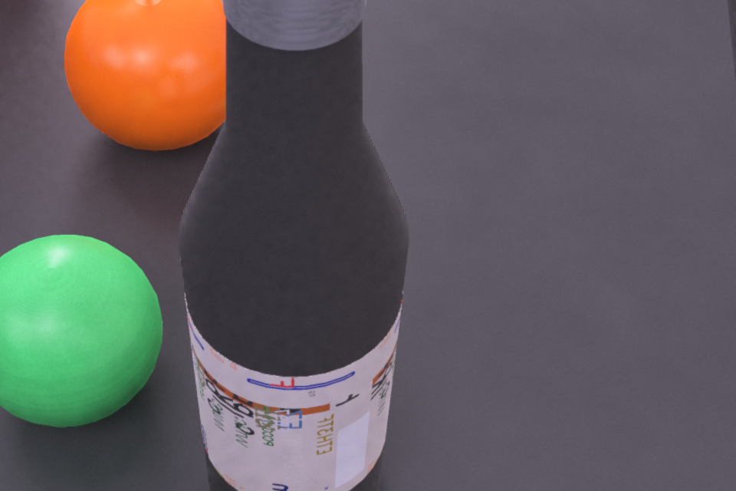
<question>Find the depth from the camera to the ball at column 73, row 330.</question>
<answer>373 mm</answer>
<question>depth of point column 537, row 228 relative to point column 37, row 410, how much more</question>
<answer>105 mm</answer>
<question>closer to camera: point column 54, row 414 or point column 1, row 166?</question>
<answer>Point column 54, row 414</answer>
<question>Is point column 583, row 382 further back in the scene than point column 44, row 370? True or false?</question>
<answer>True</answer>
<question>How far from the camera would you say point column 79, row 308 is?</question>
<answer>375 mm</answer>
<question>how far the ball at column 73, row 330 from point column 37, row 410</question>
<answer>32 mm</answer>
